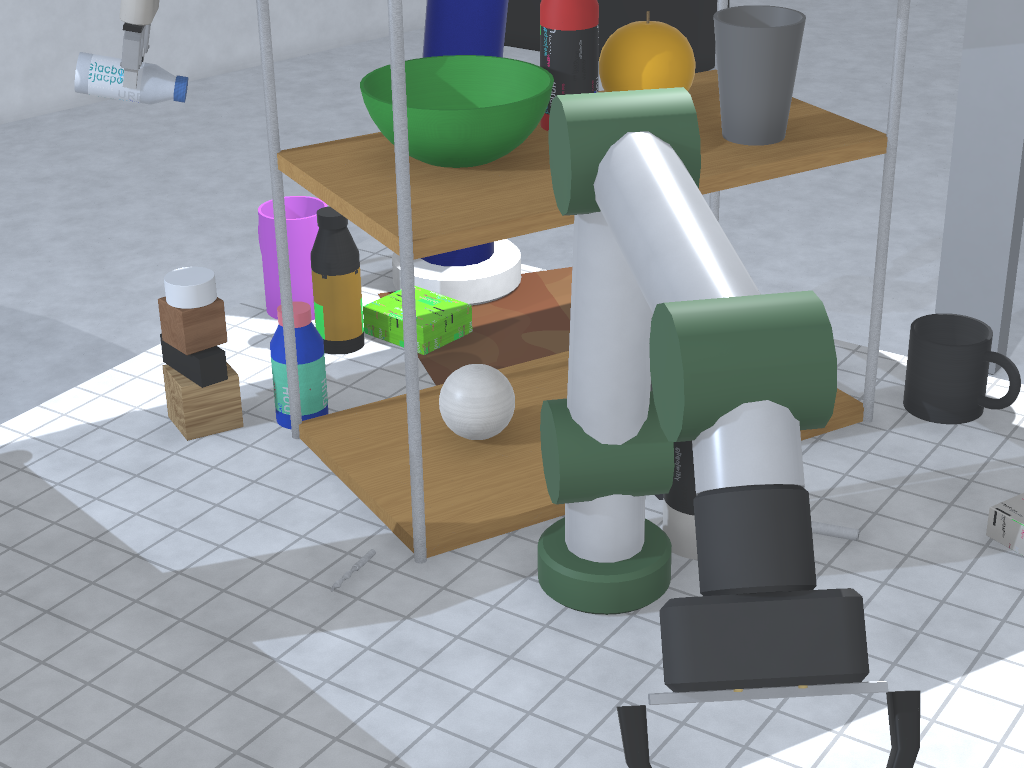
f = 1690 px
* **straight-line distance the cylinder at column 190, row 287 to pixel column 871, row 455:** 2 ft
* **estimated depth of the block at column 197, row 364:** 5 ft
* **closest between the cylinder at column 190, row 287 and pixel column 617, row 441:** pixel column 617, row 441
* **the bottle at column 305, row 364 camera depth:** 5 ft
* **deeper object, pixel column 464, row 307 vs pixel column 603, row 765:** pixel column 464, row 307
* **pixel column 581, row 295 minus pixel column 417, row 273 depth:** -2 ft
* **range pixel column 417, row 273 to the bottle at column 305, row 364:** 1 ft
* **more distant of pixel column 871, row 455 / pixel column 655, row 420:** pixel column 871, row 455
